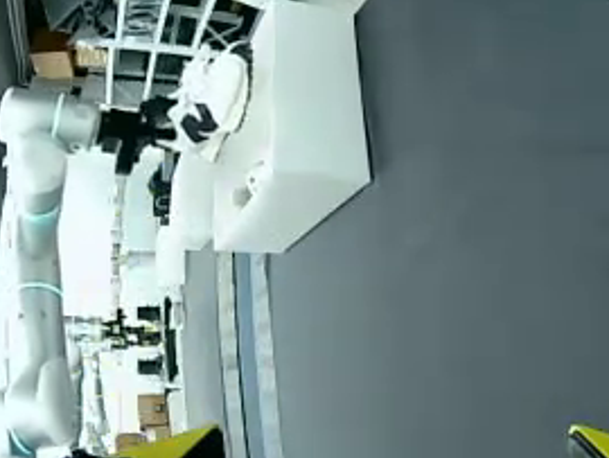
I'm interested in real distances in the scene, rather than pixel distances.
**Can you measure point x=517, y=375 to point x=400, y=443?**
Somewhere around 22.7 cm.

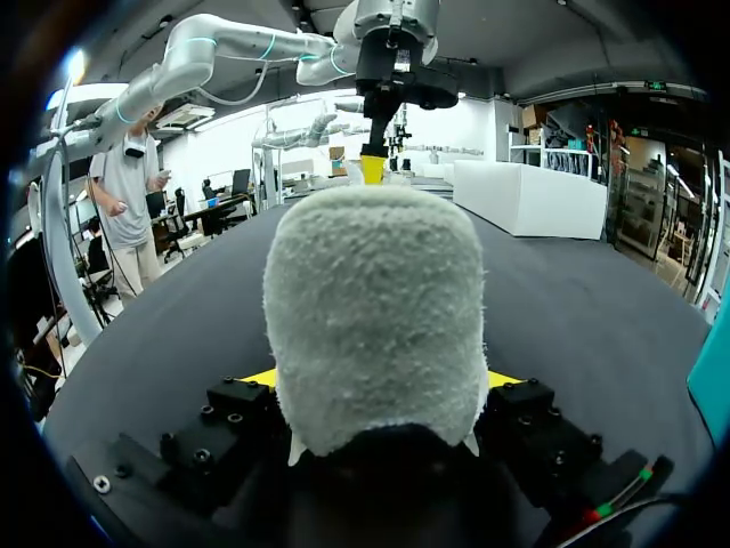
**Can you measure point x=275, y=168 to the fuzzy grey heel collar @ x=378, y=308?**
Somewhere around 228.6 cm.

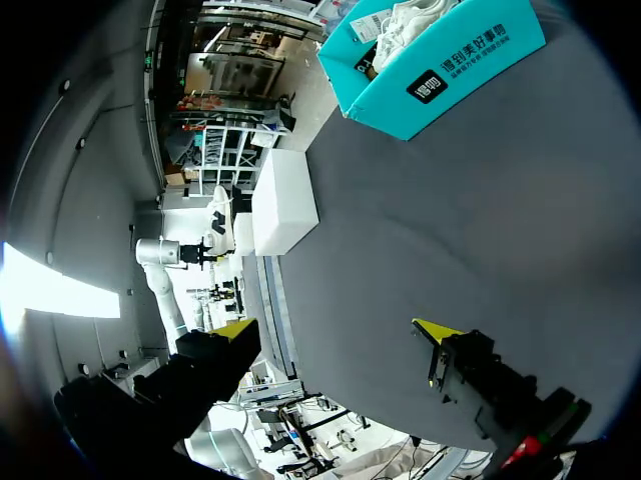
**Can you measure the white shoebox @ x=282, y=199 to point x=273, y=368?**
Somewhere around 238.7 cm.

